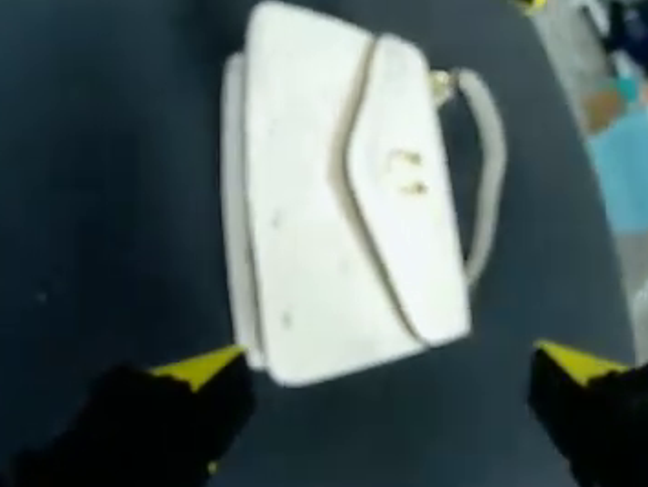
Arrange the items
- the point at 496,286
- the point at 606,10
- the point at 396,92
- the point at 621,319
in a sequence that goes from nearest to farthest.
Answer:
the point at 396,92
the point at 496,286
the point at 621,319
the point at 606,10

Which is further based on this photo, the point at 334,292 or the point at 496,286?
the point at 496,286

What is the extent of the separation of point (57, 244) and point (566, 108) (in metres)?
0.522

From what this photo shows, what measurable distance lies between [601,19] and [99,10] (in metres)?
2.986

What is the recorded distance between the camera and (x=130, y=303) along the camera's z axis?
0.197 m

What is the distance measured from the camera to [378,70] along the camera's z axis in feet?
0.708

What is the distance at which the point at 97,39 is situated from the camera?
7.95 inches

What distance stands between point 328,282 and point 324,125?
0.081m

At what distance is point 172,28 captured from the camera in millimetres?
224

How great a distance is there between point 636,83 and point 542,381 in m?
2.299

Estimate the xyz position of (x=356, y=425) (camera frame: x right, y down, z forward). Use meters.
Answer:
(0.017, 0.119, 0.235)

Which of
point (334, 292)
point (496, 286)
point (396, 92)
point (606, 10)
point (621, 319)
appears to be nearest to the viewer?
point (334, 292)

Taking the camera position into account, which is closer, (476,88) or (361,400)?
(361,400)

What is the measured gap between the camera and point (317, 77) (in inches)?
7.85

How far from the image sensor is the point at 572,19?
187.7cm

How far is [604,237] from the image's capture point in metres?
0.383

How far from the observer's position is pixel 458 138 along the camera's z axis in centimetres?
30.6

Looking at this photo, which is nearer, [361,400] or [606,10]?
[361,400]

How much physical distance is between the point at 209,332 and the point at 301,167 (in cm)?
10.6

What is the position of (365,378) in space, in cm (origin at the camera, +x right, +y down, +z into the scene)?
(2.4, 8.8, 24.3)

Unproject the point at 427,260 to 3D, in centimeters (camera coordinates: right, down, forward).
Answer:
(5.7, 1.0, 21.1)

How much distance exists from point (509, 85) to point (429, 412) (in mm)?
327

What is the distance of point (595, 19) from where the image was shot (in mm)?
1912
